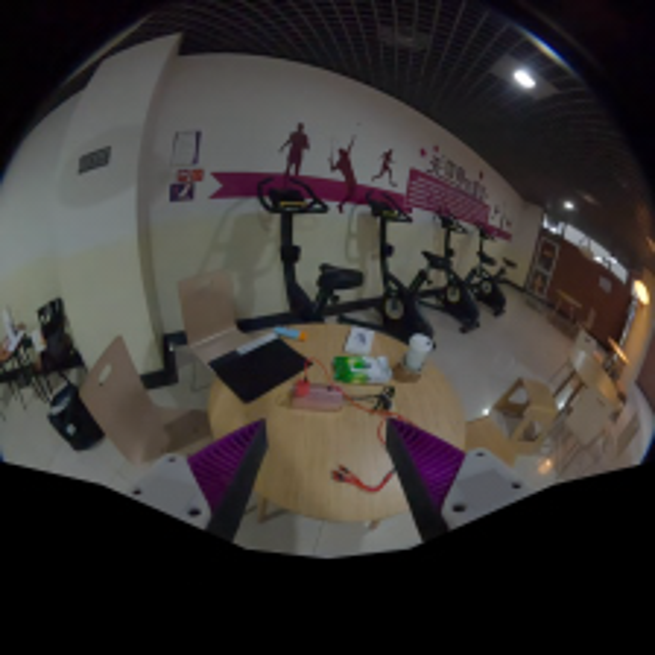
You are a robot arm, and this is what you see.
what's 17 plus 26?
43
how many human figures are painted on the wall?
three figures
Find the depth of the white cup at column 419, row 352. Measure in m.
Roughly 0.91 meters
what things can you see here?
round table, laptop, cup, green packet, cables, chairs, exercise bikes
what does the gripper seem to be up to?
it seems to be hovering open over a cluttered round table, maybe about to pick something up or tidy.
